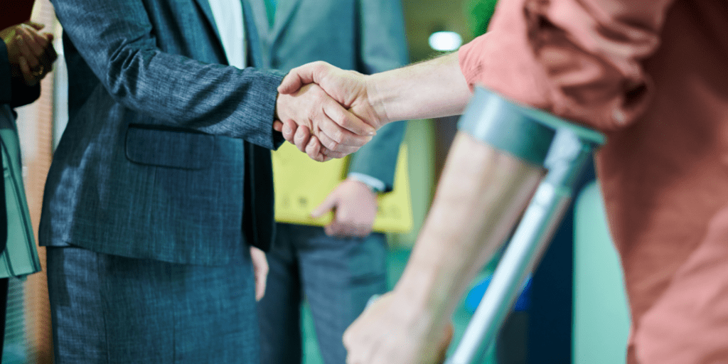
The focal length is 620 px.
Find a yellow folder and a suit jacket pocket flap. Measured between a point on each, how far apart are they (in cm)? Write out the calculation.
Yellow folder: pixel (323, 180), depth ≈ 135.7 cm
Suit jacket pocket flap: pixel (169, 147), depth ≈ 89.1 cm
Difference across the image ≈ 19.6 cm
Depth difference = 135.7 − 89.1 = 46.6 cm
Total distance = √(difference across the image² + depth difference²) = √(19.6² + 46.6²) = 50.6 cm
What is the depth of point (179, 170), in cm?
90.4
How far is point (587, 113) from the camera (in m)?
0.507
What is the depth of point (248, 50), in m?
1.072
